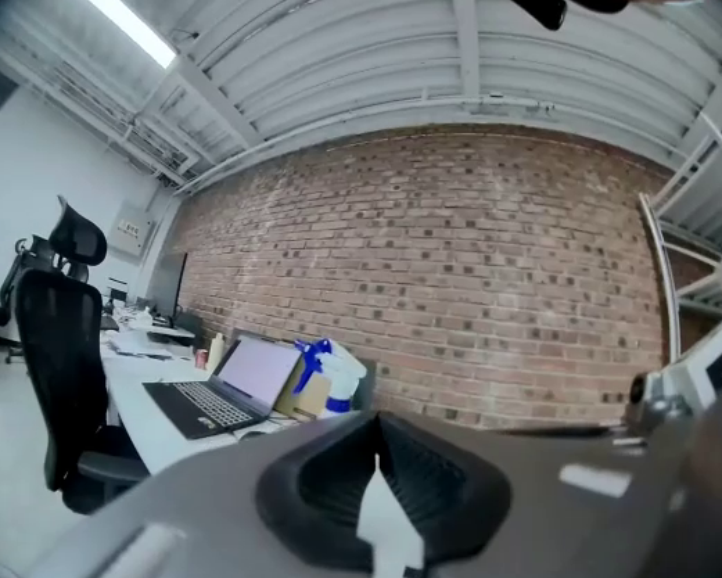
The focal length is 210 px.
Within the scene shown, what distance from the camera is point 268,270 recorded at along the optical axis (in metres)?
1.205

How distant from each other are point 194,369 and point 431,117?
198.5cm

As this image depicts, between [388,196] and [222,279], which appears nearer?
[388,196]

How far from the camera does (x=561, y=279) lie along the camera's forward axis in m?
0.658

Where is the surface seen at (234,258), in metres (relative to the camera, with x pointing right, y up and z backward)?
(-0.903, 0.230, -1.384)

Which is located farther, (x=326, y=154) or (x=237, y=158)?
(x=237, y=158)

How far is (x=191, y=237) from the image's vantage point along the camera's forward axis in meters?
1.823

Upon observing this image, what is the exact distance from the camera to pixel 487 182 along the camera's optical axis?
90.7 centimetres

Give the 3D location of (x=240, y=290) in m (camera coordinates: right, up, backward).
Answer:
(-0.775, 0.001, -1.250)

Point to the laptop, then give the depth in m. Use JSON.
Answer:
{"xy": [219, 391], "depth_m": 0.599}

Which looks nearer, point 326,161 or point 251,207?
point 326,161

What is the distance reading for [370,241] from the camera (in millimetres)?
1017

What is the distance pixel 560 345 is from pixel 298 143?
2.161m

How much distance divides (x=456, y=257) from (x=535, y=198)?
528mm

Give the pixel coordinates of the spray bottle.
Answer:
(331,370)

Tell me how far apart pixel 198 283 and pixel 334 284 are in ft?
4.250

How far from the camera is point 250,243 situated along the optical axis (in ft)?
4.489

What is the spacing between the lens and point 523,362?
2.055ft

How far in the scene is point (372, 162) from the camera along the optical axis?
121.0cm
